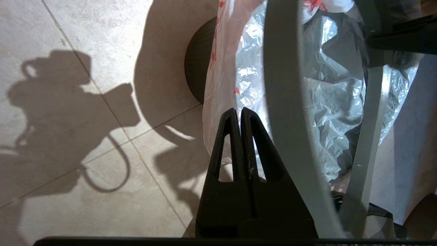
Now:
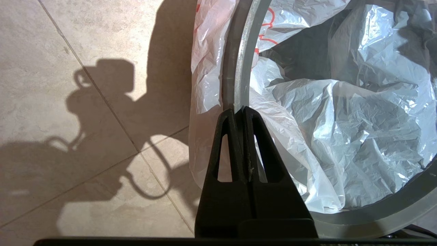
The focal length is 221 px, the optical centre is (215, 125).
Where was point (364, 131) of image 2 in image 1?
[325, 115]
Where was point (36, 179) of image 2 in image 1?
[28, 165]
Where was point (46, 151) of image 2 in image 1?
[40, 138]
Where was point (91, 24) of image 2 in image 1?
[88, 19]
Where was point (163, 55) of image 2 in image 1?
[154, 51]
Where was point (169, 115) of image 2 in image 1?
[158, 107]
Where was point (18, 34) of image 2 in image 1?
[15, 24]
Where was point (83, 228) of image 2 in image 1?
[73, 213]
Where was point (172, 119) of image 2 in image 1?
[161, 110]
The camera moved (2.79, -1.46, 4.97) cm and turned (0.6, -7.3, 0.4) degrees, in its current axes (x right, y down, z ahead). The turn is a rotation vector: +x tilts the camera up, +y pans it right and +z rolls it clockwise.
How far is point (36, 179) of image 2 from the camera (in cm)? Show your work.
Match in image 1: (28, 165)
Lens distortion: small
Corrected for the turn = (28, 165) rotated by (-0.6, 7.3, -0.4) degrees = (72, 165)
Disparity in x = 72 - 36 = 36 px
Pixels from centre = 72 - 215 = -143 px
Depth = (focal length × move right - pixels from centre × move ahead) / disparity = (221 × 2.79 - (-143) × 4.97) / 36 = (616.59 - (-710.71)) / 36 = 1327.3 / 36 = 36.9 cm
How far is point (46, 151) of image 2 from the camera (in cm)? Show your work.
Match in image 1: (40, 138)
Lens distortion: small
Corrected for the turn = (40, 138) rotated by (-0.6, 7.3, -0.4) degrees = (82, 140)
Disparity in x = 82 - 46 = 36 px
Pixels from centre = 82 - 215 = -133 px
Depth = (focal length × move right - pixels from centre × move ahead) / disparity = (221 × 2.79 - (-133) × 4.97) / 36 = (616.59 - (-661.01)) / 36 = 1277.6 / 36 = 35.5 cm
